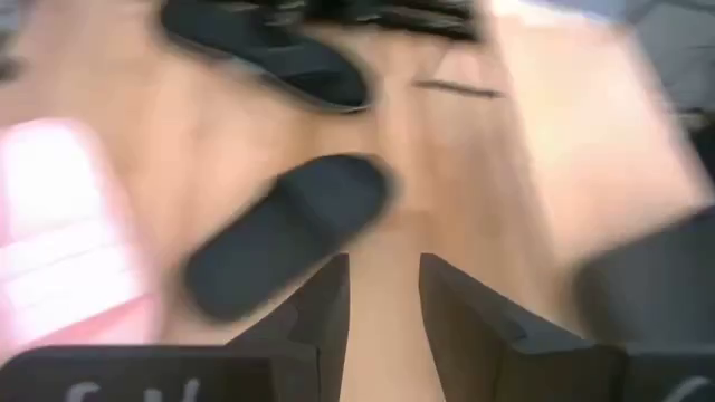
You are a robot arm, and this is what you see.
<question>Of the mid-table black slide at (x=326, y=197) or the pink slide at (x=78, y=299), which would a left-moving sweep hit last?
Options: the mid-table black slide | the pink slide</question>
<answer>the pink slide</answer>
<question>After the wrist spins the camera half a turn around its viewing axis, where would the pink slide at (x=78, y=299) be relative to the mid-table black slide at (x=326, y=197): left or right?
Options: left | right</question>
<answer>right</answer>
